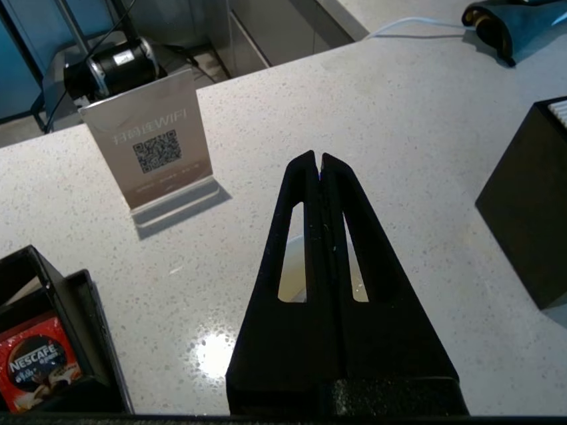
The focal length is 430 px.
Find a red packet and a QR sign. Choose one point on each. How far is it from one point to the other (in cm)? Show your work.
Red packet: at (27, 356), depth ~ 34.5 cm
QR sign: at (157, 150), depth ~ 43.7 cm
Gap in the image plane ~ 19.0 cm
Depth gap = 43.7 - 34.5 = 9.2 cm
Distance = sqrt(gap in the image plane**2 + depth gap**2) = sqrt(19.0**2 + 9.2**2) = 21.1 cm
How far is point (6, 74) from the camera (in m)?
1.651
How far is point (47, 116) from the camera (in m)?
1.476
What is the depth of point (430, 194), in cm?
50.8
